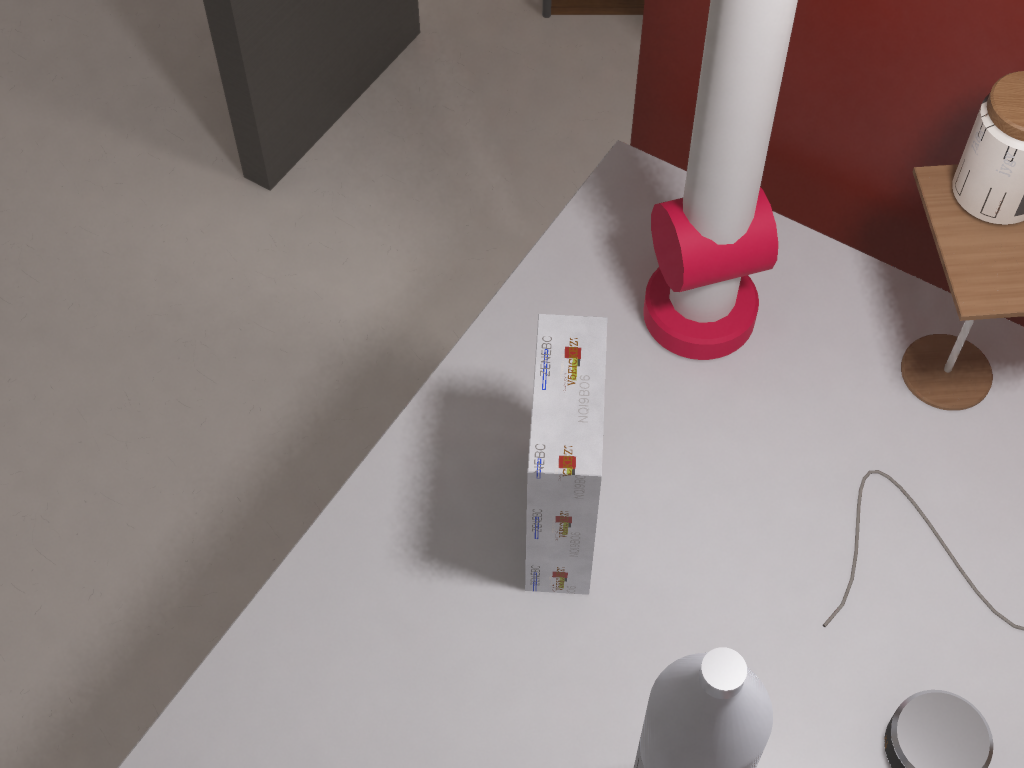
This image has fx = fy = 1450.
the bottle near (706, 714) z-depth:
0.97 meters
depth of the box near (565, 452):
1.15 meters
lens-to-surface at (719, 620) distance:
1.31 meters
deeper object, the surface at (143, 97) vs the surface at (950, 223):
The surface at (143, 97)
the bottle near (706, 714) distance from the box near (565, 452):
0.26 meters
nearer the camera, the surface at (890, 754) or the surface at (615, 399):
The surface at (890, 754)
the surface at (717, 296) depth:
1.41 meters
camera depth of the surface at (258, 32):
2.18 meters
